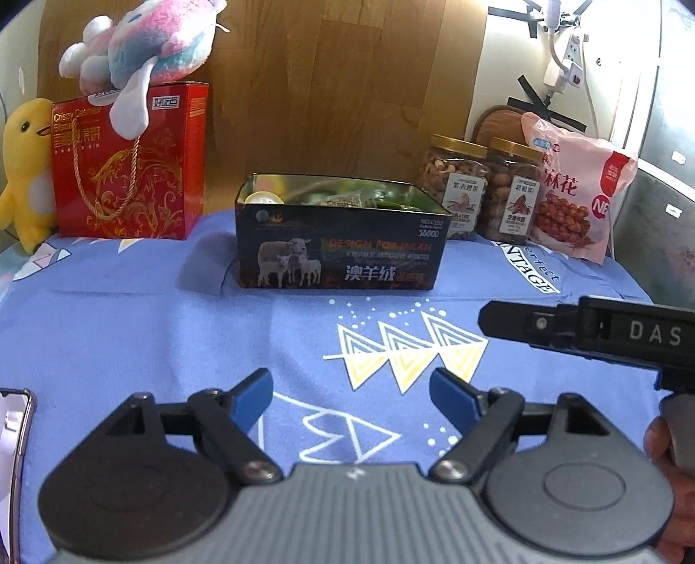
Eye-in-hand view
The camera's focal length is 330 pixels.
In this image, the depth of the spot at column 364, row 93 is roughly 0.402 m.
The spot at column 494, row 113 sits 0.445 m from the camera.
The spot at column 456, row 546 has a depth from the camera of 0.039 m.
